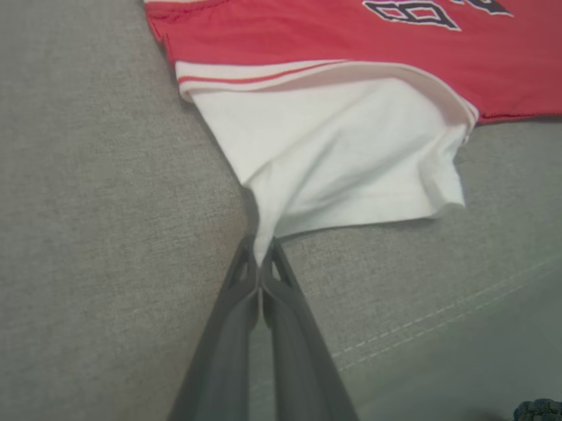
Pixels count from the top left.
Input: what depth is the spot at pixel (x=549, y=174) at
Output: 19.0 cm.
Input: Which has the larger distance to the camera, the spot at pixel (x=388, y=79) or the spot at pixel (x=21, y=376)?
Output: The spot at pixel (x=388, y=79).
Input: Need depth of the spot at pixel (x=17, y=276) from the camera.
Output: 9.0 cm.
